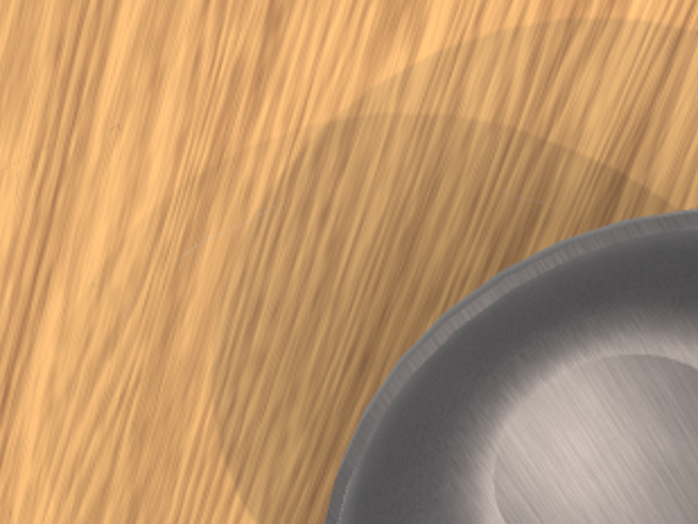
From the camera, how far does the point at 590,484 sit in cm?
27.2

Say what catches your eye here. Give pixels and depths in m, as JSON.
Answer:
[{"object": "bowl", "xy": [672, 450], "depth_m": 0.271}]

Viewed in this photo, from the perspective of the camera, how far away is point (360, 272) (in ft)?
0.818

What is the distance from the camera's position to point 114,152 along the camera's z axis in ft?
0.761

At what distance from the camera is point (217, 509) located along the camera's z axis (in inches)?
10.51

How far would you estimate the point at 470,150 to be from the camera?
0.795ft

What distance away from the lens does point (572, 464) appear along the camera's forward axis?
0.269m

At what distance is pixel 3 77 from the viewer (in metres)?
0.223

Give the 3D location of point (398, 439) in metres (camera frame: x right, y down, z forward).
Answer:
(0.012, 0.044, 0.246)

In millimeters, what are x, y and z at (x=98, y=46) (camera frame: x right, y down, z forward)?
(-59, -51, 224)

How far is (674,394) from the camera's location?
265 millimetres
